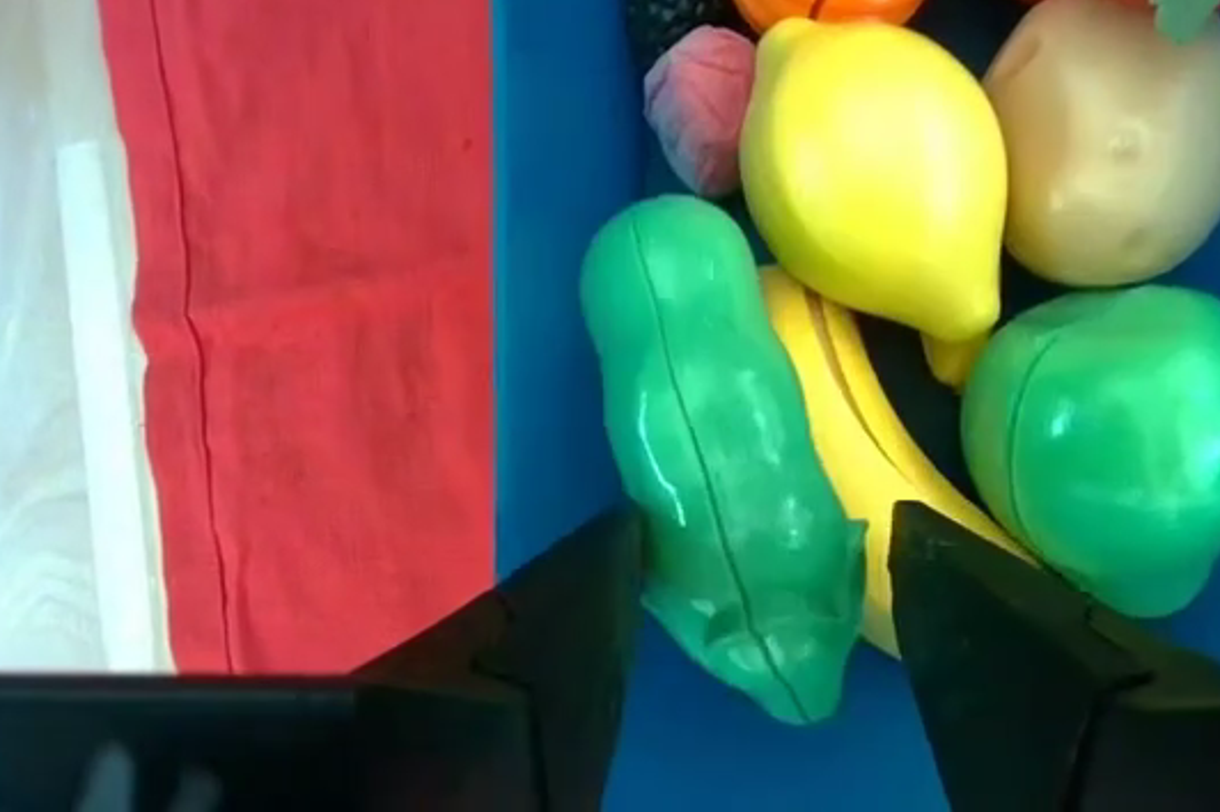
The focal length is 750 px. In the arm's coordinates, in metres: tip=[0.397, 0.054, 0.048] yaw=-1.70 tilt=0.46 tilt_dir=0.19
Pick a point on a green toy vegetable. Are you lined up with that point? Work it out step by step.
Green toy vegetable: pixel (753, 590)
Where the gripper would land: (770, 537)
Offset right in the image ≈ -0.002 m
Offset up in the image ≈ -0.006 m
Image right, in the arm's axes = (cos(yaw), sin(yaw)) = (cos(-1.70), sin(-1.70)) = (-0.129, -0.992)
Image up, in the arm's axes = (-sin(yaw), cos(yaw)) = (0.992, -0.129)
Move = offset right * image right + offset up * image up = -0.002 * (-0.129, -0.992) + (-0.006) * (0.992, -0.129) = (-0.006, 0.003) m
Goal = tip + move = (0.397, 0.054) + (-0.006, 0.003) = (0.391, 0.057) m
Length of the move = sqrt((-0.006)^2 + 0.003^2) = 0.007 m
Lined up (within 0.02 m)? 0.007 < 0.02, so yes
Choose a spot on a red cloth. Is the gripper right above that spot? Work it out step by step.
Red cloth: pixel (306, 90)
Where the gripper would land: (770, 537)
Offset right in the image ≈ -0.115 m
Offset up in the image ≈ 0.102 m
Image right, in the arm's axes = (cos(yaw), sin(yaw)) = (cos(-1.70), sin(-1.70)) = (-0.129, -0.992)
Image up, in the arm's axes = (-sin(yaw), cos(yaw)) = (0.992, -0.129)
Move = offset right * image right + offset up * image up = -0.115 * (-0.129, -0.992) + 0.102 * (0.992, -0.129) = (0.116, 0.101) m
Goal = tip + move = (0.397, 0.054) + (0.116, 0.101) = (0.513, 0.155) m
Length of the move = sqrt(0.116^2 + 0.101^2) = 0.154 m
Lined up (within 0.02 m)? 0.154 >= 0.02, so no
